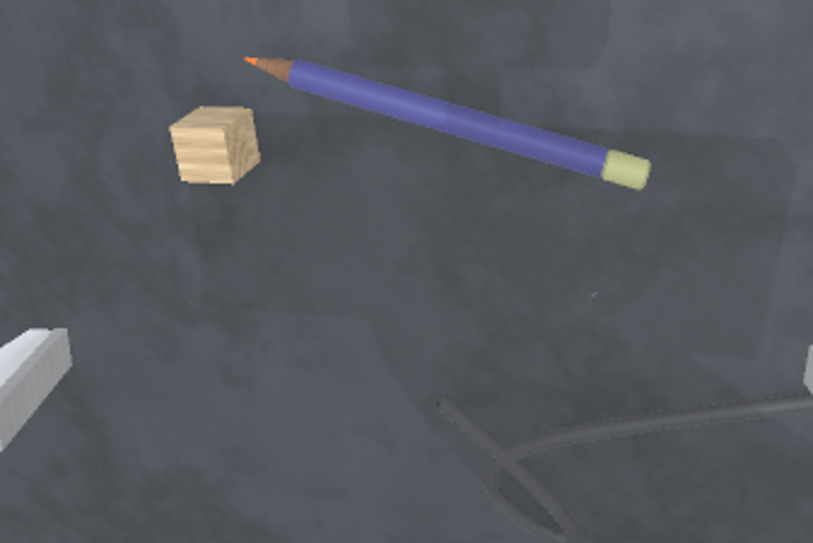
| lateral correction for the cube | left |
| the pen L-R distance from jaws | 0.5 centimeters right |
| the spot at pixel (674, 71) distance (gripper tips) | 17.5 centimeters |
| tool tip to the cube along axis | 18.3 centimeters |
